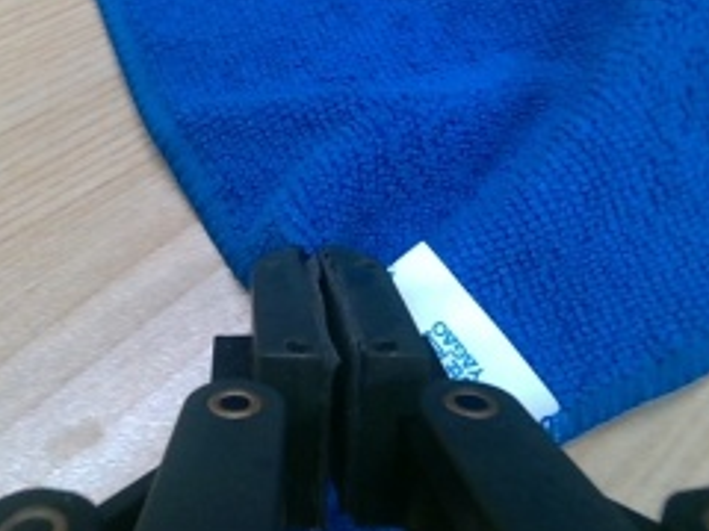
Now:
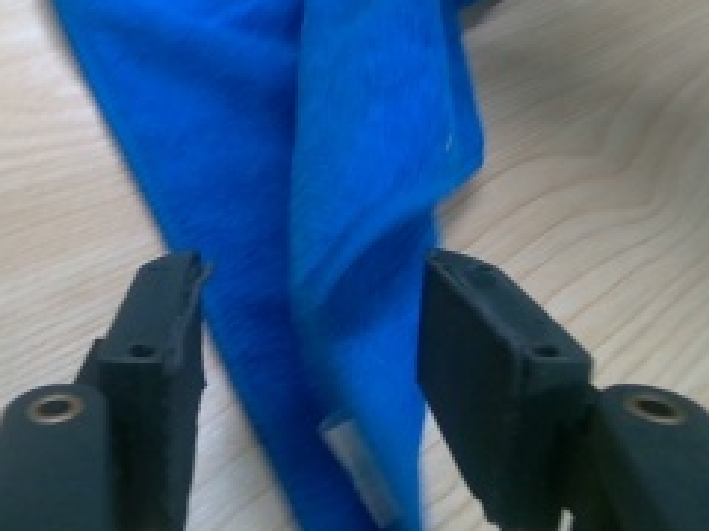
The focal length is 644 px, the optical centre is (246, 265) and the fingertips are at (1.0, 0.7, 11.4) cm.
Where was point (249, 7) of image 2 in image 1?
out of view
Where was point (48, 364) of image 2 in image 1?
[100, 161]
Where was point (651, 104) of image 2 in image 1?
out of view
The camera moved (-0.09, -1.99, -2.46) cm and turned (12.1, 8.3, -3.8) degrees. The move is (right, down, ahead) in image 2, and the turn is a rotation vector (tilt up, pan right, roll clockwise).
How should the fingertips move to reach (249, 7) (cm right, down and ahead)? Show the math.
In image 1: out of view, so can't triangulate
Depth ≈ 23.1 cm
Right of the camera = (x - centre x) * depth / focal length = (249 - 246) * 23.1 / 644 = 0.1 cm
Down from the camera = (y - centre y) * depth / focal length = (7 - 265) * 23.1 / 644 = -9.3 cm
From the fingertips = (right, down, depth) - fingertips = (0.1, -9.3, 23.1) - (1.0, 0.7, 11.4) = (-0.9, -10.0, 11.7) cm
Is that point where the fingertips would close? no
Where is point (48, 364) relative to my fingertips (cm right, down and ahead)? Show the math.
In image 1: (100, 161)
Lens distortion: small
With the camera's turn undone = (100, 161) rotated by (-12.1, -8.3, 3.8) degrees = (3, 284)
Shift in y = 284 - 364 = -80 px
Pixels from centre = 284 - 265 = 19 px
Depth = (focal length * move down - pixels from centre * move ahead) / shift = (644 * (-1.99) - 19 * (-2.46)) / (-80) = (-1281.56 - (-46.74)) / (-80) = -1234.82 / (-80) = 15.4 cm
Right of the camera = (x - centre x) * depth / focal length = (48 - 246) * 15.4 / 644 = -4.7 cm
Down from the camera = (y - centre y) * depth / focal length = (364 - 265) * 15.4 / 644 = 2.4 cm
From the fingertips = (right, down, depth) - fingertips = (-4.7, 2.4, 15.4) - (1.0, 0.7, 11.4) = (-5.7, 1.7, 4.0) cm
Is that point where the fingertips would close? no
